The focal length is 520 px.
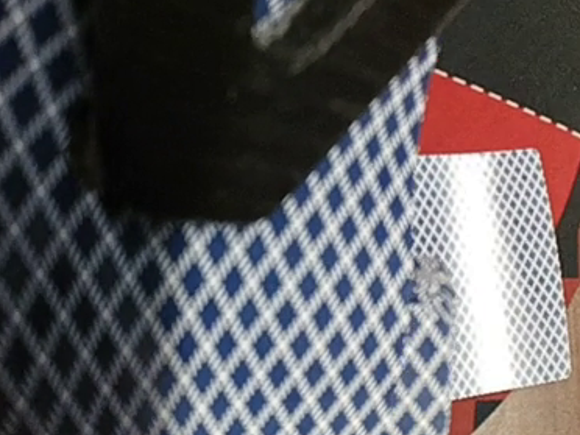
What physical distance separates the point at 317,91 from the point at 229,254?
1.6 centimetres

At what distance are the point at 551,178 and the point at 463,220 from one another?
4.2 centimetres

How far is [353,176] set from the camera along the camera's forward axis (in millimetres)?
51

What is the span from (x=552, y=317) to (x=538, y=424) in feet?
0.130

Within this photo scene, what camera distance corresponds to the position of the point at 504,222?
174 millimetres

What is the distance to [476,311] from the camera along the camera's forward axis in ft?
0.554

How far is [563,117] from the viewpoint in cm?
18.6

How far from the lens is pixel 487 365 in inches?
6.50

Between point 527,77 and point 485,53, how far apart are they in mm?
20

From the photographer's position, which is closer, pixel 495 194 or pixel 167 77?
pixel 167 77

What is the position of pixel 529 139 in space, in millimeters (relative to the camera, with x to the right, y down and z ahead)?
(91, -29, 184)

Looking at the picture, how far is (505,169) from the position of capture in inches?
7.03

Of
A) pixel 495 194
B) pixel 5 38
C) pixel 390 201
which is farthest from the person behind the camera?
pixel 495 194

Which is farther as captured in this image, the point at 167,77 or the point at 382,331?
the point at 382,331

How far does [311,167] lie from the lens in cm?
4.5

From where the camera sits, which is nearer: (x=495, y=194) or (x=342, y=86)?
(x=342, y=86)

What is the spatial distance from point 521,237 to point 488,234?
0.042 ft

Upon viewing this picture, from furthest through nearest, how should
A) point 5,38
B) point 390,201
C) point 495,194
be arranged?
1. point 495,194
2. point 390,201
3. point 5,38

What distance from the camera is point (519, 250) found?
17.2cm

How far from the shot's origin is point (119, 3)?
29 millimetres

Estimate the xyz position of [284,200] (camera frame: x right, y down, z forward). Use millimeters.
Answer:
(0, -2, 46)

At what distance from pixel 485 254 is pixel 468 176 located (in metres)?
0.028

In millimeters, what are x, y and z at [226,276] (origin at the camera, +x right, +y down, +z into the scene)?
(-6, 5, 46)
